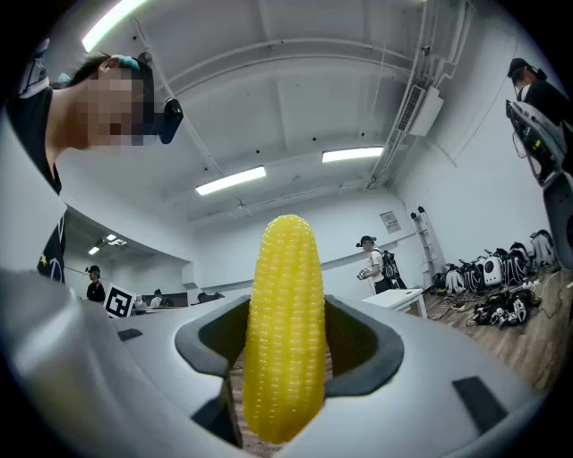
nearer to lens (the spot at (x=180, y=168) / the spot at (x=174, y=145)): the spot at (x=174, y=145)
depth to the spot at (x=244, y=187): 2.89 m
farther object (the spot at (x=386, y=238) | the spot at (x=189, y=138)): the spot at (x=386, y=238)
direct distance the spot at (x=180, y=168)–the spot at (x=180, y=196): 0.60 m
